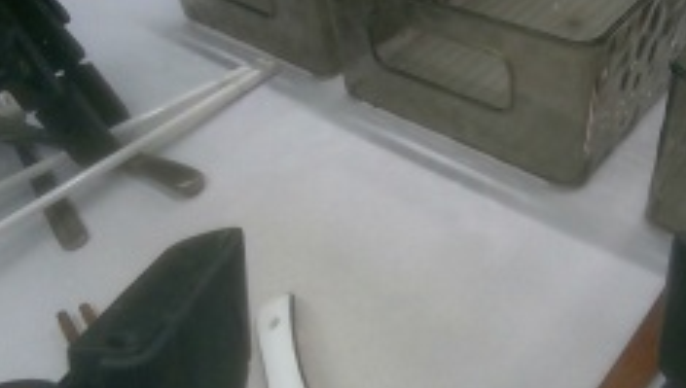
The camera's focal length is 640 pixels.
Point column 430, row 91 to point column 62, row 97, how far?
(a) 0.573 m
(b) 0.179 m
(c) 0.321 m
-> b
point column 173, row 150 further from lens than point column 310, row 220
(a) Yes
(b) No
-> a
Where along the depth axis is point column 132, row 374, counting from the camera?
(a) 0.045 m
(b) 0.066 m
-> b
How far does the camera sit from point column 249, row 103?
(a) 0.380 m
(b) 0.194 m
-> a
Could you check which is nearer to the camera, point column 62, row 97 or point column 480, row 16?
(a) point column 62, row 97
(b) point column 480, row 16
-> b
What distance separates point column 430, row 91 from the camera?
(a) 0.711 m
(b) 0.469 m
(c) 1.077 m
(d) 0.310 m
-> d
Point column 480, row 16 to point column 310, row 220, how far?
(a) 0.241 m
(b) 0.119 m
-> b
